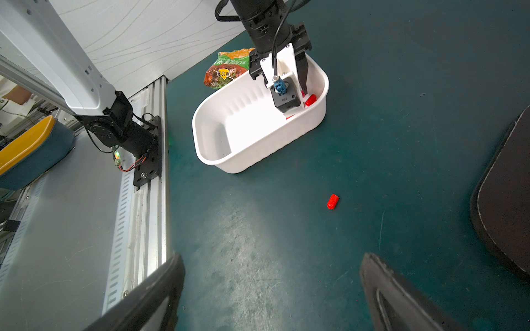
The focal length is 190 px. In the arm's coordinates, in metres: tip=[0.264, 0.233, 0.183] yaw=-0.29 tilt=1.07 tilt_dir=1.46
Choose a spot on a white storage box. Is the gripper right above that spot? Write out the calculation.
White storage box: at (241, 129)
Where the gripper would land: (311, 282)
Error right in the picture ≈ -0.120 m
Error up in the picture ≈ 0.270 m
Picture right, in the arm's axes = (cos(yaw), sin(yaw)) = (cos(-0.29), sin(-0.29)) = (0.958, -0.286)
Picture up, in the arm's axes = (-sin(yaw), cos(yaw)) = (0.286, 0.958)
Move = error right · picture right + error up · picture up = -0.120 · (0.958, -0.286) + 0.270 · (0.286, 0.958) = (-0.038, 0.293) m
Target = tip + move = (0.264, 0.233) + (-0.038, 0.293) = (0.226, 0.526) m
Length of the move = √((-0.038)² + 0.293²) = 0.295 m
Lined up (within 0.02 m)? 0.295 ≥ 0.02, so no
